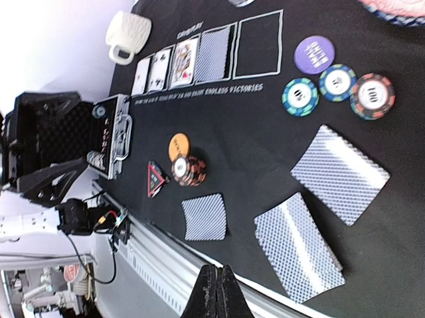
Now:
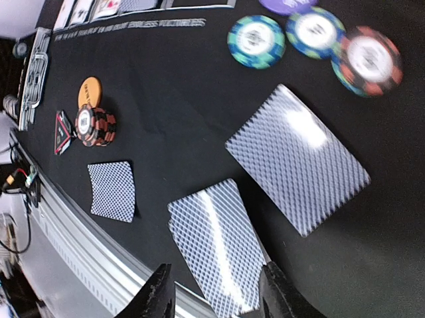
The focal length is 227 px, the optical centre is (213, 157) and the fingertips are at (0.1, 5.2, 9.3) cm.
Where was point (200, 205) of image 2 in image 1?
[278, 215]
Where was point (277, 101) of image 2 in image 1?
[322, 137]
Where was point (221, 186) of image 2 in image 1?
[292, 199]
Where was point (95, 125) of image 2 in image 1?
[191, 169]
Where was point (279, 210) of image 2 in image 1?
[331, 211]
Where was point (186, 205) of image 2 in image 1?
[268, 216]
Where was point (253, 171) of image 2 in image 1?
[311, 186]
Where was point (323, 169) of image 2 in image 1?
[357, 178]
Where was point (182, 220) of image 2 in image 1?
[265, 228]
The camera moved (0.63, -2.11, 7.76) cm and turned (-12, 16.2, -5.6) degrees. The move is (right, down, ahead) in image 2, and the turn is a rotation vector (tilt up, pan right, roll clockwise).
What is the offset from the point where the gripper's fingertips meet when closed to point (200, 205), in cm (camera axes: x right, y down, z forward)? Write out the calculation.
Same point in image 1: (278, 215)
Lens distortion: too large to triangulate
Estimated depth ≈ 16.0 cm
Right of the camera = (x - centre x) · depth / focal length = (200 - 213) · 16.0 / 227 = -0.9 cm
Down from the camera = (y - centre y) · depth / focal length = (205 - 157) · 16.0 / 227 = 3.4 cm
Offset = (right, down, depth) - fingertips = (-0.9, 3.4, 16.0) - (0.1, 5.2, 9.3) = (-1.0, -1.8, 6.7) cm
Between the fingers? no
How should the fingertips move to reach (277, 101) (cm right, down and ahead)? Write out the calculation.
Same point in image 1: (322, 137)
Lens distortion: too large to triangulate
Estimated depth ≈ 14.7 cm
Right of the camera ≈ 4.3 cm
Down from the camera ≈ -3.8 cm
Offset = (right, down, depth) - fingertips = (4.3, -3.8, 14.7) - (0.1, 5.2, 9.3) = (4.2, -9.0, 5.4) cm
Between the fingers? no
